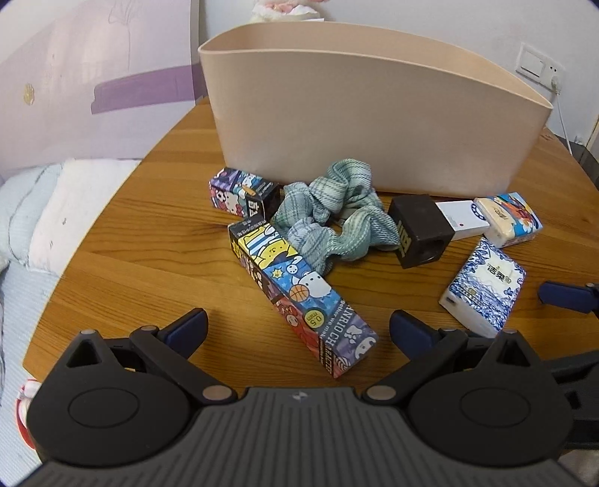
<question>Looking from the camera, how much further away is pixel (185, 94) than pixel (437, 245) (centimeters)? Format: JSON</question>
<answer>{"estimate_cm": 38.7}</answer>
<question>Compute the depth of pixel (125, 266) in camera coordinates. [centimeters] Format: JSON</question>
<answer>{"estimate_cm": 18.2}</answer>
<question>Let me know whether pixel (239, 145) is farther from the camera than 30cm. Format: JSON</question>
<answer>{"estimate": false}</answer>
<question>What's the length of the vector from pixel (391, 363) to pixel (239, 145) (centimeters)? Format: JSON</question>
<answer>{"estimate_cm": 17.7}</answer>
